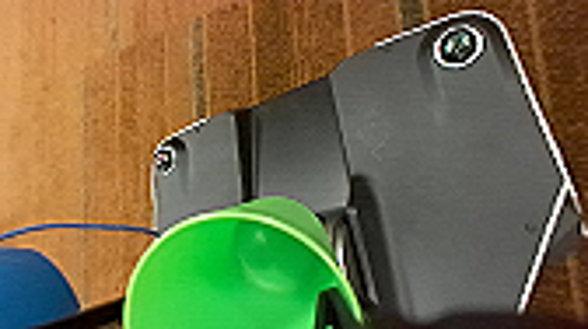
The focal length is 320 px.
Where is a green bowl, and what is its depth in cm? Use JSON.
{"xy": [236, 271], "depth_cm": 18.1}
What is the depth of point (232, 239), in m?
0.175
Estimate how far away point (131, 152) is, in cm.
112.3
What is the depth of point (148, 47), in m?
1.106
